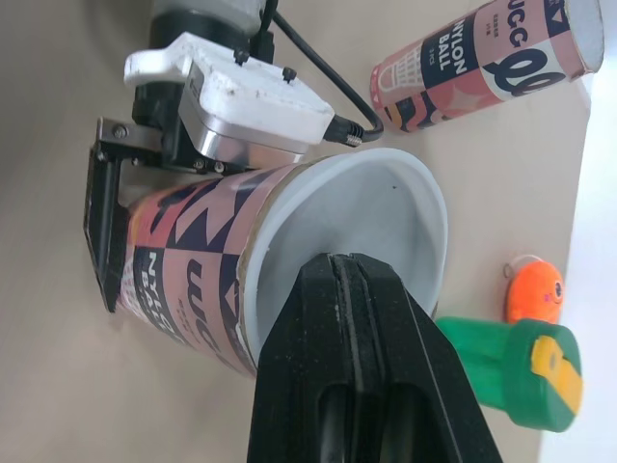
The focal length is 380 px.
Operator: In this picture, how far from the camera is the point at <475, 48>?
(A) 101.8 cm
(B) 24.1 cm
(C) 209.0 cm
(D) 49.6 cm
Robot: (B)
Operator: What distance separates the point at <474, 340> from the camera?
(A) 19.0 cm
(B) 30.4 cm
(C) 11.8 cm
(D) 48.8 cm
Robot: (B)
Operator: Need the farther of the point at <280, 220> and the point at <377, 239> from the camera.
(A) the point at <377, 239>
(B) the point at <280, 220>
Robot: (A)
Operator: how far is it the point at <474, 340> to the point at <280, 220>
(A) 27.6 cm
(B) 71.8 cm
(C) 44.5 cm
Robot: (A)
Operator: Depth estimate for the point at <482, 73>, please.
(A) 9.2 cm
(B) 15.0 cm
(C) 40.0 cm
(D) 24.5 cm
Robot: (D)
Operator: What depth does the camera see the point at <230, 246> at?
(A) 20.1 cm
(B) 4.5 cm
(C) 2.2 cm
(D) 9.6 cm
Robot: (D)
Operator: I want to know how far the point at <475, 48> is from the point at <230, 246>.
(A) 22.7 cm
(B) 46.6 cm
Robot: (A)
